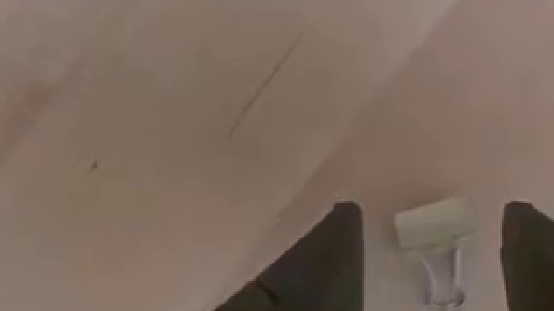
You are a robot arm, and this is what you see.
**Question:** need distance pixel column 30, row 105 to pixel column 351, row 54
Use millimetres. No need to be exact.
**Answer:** 59mm

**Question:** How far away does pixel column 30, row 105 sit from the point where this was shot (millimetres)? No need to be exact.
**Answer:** 116mm

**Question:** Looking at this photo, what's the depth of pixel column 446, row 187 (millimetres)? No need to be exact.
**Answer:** 120mm

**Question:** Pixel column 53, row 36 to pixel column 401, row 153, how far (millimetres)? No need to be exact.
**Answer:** 68mm

